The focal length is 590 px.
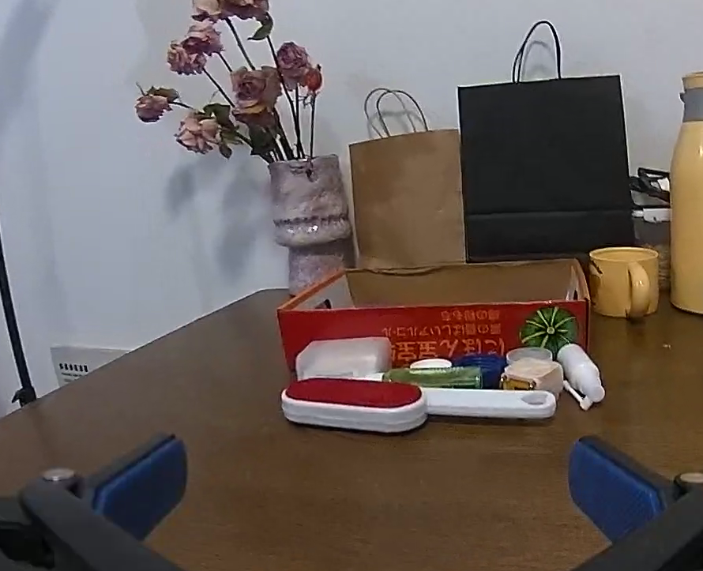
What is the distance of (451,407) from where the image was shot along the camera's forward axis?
0.465 m

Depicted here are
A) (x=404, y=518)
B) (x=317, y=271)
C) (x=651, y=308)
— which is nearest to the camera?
(x=404, y=518)

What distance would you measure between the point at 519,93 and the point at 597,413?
1.756 ft

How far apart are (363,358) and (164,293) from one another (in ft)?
2.801

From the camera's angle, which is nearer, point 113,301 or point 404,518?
point 404,518

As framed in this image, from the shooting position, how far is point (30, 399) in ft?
3.481

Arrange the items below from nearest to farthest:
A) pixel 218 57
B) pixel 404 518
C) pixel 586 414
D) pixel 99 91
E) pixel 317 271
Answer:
pixel 404 518
pixel 586 414
pixel 317 271
pixel 218 57
pixel 99 91

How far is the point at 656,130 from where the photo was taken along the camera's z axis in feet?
2.744

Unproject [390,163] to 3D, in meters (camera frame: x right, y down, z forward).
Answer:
(0.064, -0.204, 0.968)

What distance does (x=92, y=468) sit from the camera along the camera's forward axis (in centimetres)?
45.4

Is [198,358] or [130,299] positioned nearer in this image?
[198,358]

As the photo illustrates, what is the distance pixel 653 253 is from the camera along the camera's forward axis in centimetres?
70.6

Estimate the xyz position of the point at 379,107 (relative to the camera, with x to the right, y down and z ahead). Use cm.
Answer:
(4.7, -31.3, 100.5)

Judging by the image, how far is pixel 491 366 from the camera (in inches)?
21.22

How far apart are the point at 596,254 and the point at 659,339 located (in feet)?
0.600

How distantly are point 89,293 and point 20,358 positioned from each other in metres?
0.361

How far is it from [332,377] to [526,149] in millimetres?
494

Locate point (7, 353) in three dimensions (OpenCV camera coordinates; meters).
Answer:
(-1.077, 0.204, 1.607)

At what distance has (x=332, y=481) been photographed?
405 mm

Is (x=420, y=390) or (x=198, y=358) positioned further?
(x=198, y=358)

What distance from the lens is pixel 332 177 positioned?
3.230 feet

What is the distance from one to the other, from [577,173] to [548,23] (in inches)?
10.76

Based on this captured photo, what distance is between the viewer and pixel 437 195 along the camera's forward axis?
3.047 ft
